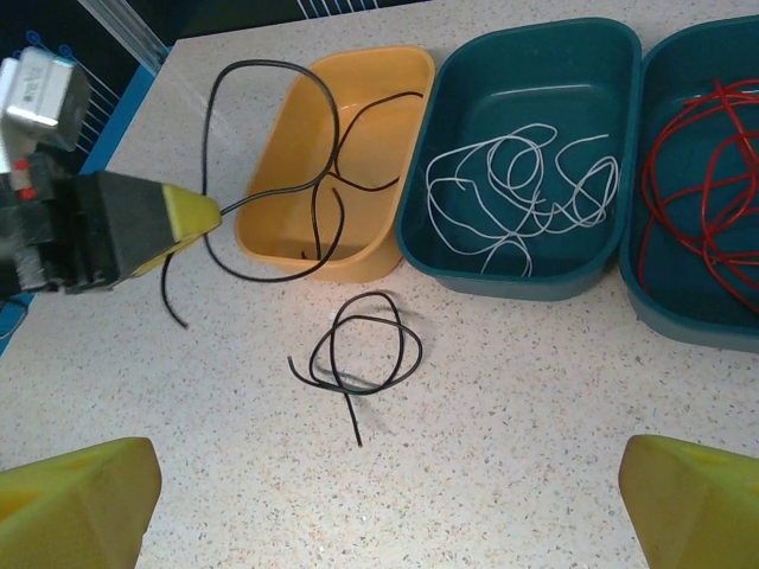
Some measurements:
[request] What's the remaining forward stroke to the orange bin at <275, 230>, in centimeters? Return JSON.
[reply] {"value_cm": 38.7}
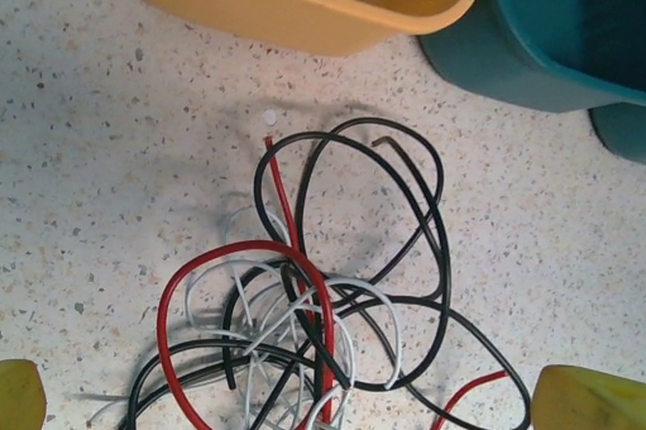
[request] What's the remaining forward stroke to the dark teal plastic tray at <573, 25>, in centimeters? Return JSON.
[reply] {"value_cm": 28.9}
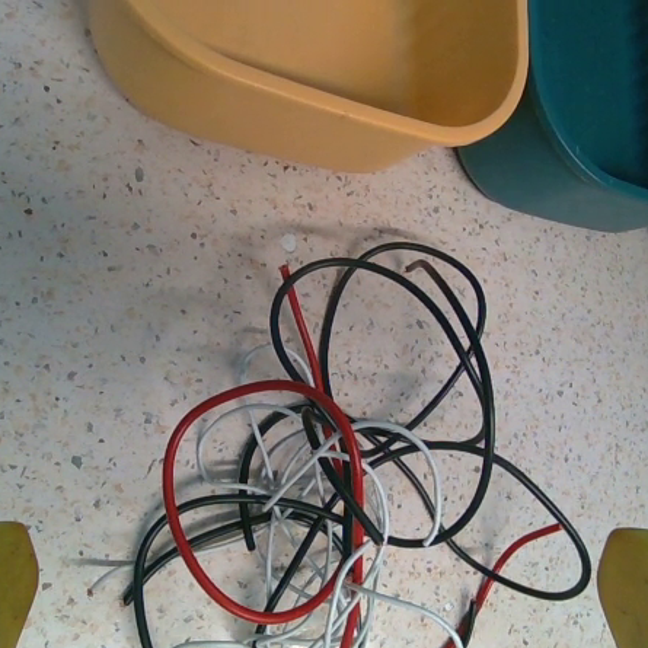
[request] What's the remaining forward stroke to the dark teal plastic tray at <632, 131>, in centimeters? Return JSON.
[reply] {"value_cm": 29.6}
